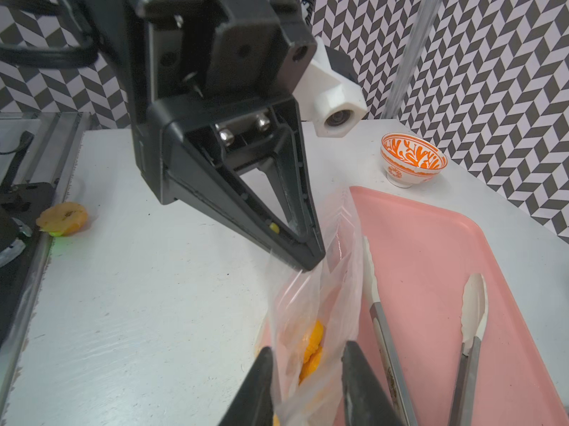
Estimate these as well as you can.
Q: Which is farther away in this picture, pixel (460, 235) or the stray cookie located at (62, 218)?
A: Pixel (460, 235) is more distant.
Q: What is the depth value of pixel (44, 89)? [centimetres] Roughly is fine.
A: Estimated at 43 centimetres.
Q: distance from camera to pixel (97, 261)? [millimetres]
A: 254 millimetres.
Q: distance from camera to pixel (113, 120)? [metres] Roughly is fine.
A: Estimated at 0.48 metres.
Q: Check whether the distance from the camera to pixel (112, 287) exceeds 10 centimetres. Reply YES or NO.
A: YES
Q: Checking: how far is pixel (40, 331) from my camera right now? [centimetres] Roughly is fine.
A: 20 centimetres, roughly.
